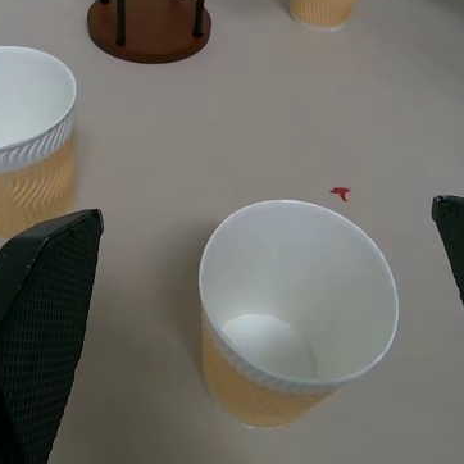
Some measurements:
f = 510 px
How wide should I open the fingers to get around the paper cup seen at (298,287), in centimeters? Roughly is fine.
~7 centimeters
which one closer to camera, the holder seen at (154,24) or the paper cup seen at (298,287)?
the paper cup
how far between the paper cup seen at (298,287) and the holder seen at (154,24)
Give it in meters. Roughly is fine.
~0.25 meters
